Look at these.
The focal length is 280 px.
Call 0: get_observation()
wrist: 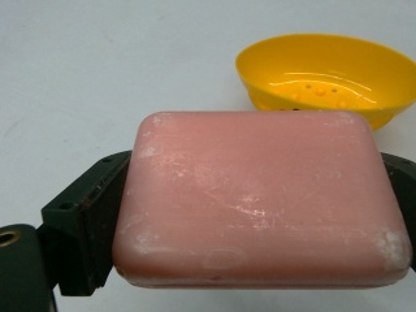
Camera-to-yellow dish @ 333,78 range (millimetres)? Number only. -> 217
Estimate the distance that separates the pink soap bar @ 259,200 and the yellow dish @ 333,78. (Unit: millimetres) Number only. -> 185
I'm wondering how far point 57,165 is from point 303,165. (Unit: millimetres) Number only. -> 242
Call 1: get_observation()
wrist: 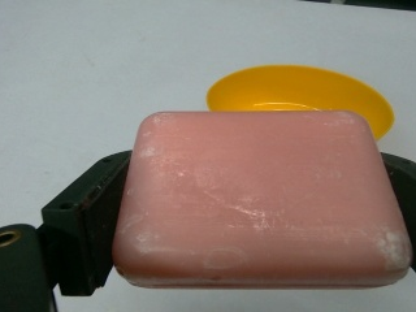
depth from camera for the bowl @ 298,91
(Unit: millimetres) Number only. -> 218
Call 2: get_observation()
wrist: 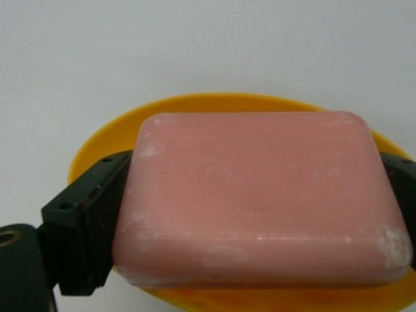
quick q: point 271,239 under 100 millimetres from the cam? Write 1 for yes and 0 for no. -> 1
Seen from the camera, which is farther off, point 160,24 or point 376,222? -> point 160,24
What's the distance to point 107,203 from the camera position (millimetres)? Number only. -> 77
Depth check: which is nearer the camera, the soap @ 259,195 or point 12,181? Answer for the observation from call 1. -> soap @ 259,195
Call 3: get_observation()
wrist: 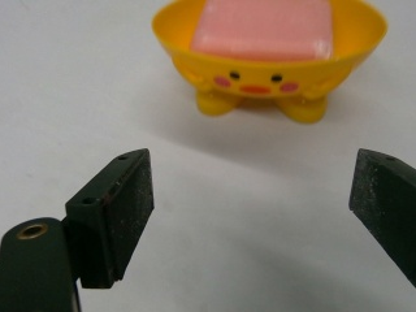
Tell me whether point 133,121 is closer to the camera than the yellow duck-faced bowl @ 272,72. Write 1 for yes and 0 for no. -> 0
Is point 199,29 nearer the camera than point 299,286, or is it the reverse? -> point 299,286
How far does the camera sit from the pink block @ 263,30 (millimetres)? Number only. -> 149
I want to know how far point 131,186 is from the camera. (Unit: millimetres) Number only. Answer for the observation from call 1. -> 78
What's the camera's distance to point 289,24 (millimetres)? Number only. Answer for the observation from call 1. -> 336
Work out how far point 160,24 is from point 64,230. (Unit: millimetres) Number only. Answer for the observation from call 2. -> 174
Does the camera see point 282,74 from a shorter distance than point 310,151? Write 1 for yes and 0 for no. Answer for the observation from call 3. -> 1
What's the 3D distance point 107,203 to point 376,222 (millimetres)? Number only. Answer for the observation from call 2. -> 68
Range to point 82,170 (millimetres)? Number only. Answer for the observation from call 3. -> 187
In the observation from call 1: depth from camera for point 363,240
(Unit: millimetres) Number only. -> 62
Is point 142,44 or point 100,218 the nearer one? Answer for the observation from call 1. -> point 100,218
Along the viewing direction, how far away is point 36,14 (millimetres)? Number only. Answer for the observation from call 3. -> 299
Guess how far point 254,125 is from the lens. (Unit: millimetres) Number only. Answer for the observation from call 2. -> 86
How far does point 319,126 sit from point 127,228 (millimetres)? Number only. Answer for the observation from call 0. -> 60
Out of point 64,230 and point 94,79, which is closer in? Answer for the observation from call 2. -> point 64,230
